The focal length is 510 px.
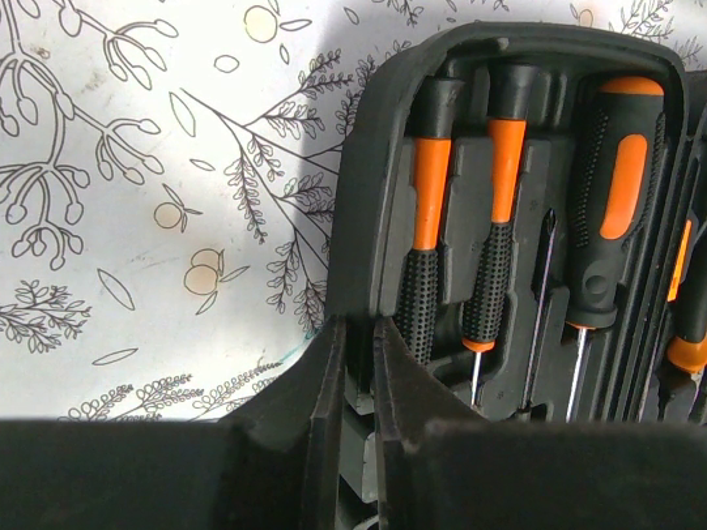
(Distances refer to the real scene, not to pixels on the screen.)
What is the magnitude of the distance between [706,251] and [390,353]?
23.2 cm

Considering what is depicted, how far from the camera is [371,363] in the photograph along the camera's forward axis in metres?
0.133

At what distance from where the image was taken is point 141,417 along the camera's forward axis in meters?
0.147

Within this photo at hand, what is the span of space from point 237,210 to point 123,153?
3.2 cm

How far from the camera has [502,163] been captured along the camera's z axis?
15.4 centimetres

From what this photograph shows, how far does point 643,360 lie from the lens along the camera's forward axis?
0.747 feet

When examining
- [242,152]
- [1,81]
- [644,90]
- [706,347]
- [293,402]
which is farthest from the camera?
[706,347]

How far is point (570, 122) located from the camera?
18.4 centimetres

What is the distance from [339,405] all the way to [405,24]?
0.390ft

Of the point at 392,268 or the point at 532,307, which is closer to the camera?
the point at 392,268

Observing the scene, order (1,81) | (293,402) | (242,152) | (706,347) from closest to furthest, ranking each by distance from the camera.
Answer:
(293,402) → (1,81) → (242,152) → (706,347)

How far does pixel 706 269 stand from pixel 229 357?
249 millimetres

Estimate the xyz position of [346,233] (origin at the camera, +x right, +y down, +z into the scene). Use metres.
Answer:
(-0.002, -0.009, 0.141)

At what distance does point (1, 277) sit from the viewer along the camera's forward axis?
117 mm

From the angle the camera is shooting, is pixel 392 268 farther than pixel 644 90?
No

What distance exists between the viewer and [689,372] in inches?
11.37

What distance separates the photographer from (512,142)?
0.152m

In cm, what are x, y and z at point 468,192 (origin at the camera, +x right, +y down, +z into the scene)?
(3.4, -2.2, 15.0)

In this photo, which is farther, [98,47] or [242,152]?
[242,152]

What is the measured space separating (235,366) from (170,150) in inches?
2.60

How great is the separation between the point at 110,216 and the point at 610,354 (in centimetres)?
20.5

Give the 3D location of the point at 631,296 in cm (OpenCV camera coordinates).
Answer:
(11.9, 1.4, 21.1)

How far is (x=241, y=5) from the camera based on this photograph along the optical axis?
0.126m
